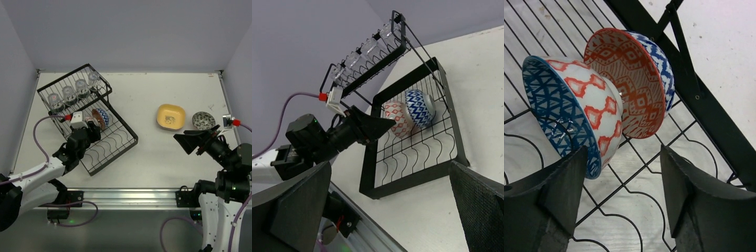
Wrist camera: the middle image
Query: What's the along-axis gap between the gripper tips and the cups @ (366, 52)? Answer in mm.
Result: 405 mm.
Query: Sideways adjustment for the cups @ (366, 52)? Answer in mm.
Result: 63 mm to the left.
